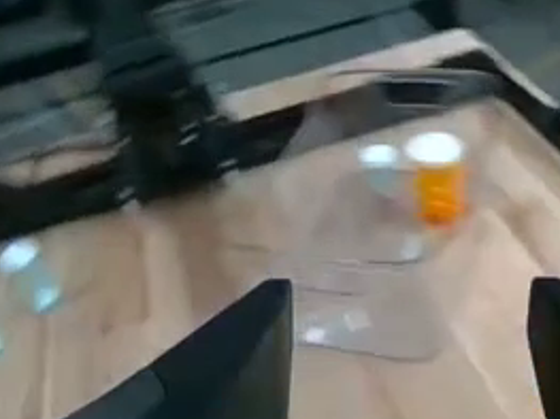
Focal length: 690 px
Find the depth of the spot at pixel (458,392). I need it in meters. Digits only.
0.461

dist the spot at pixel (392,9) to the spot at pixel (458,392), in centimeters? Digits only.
279.6

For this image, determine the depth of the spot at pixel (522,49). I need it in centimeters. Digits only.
254.6

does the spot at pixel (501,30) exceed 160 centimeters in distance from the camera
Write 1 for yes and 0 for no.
1

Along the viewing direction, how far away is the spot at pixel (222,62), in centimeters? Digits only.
294.2

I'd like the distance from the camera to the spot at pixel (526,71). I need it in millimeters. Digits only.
2409

